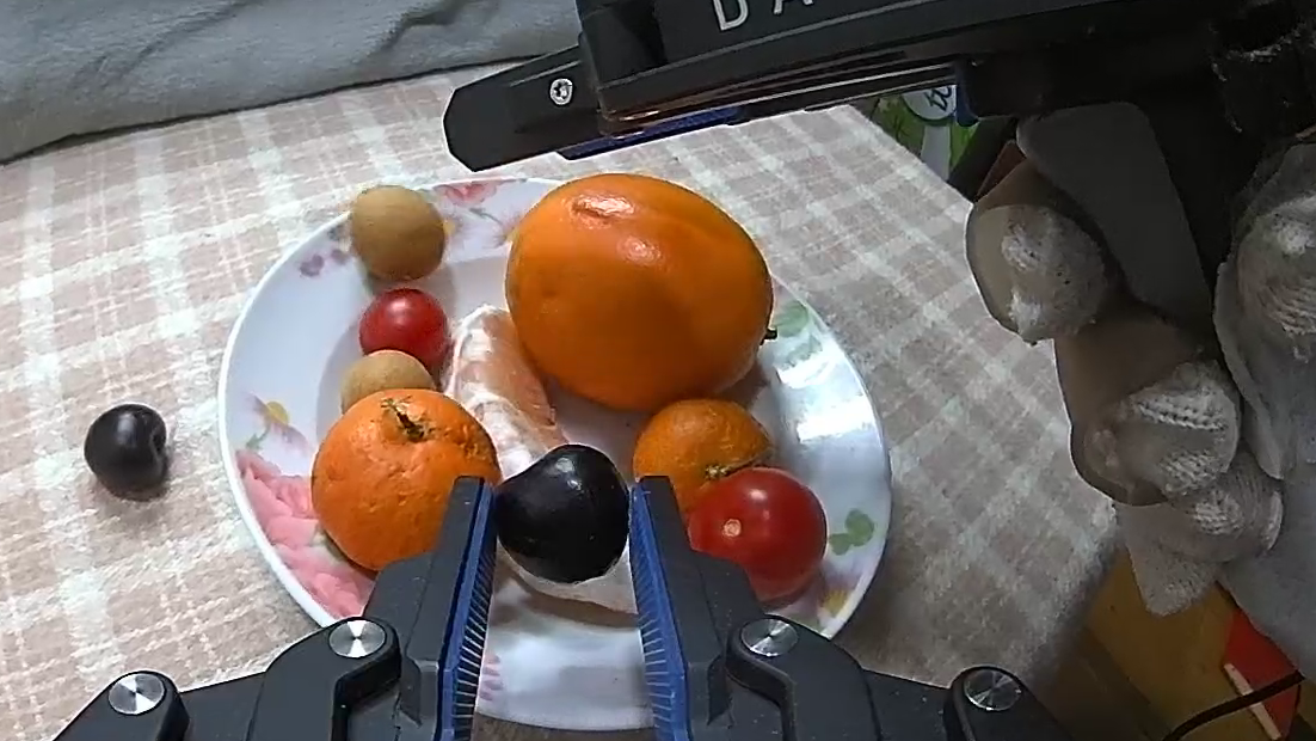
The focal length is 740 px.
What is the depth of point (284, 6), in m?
0.302
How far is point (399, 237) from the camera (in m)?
0.205
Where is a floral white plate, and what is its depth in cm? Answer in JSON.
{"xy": [560, 666], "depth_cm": 14.0}
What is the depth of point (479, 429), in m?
0.155
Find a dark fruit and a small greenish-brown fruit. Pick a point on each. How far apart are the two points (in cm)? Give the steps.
Dark fruit: at (560, 515), depth ~ 12.5 cm
Small greenish-brown fruit: at (387, 369), depth ~ 18.0 cm
Gap across the image ~ 4.8 cm
Depth gap = 18.0 - 12.5 = 5.5 cm
Distance = sqrt(gap across the image**2 + depth gap**2) = sqrt(4.8**2 + 5.5**2) = 7.3 cm
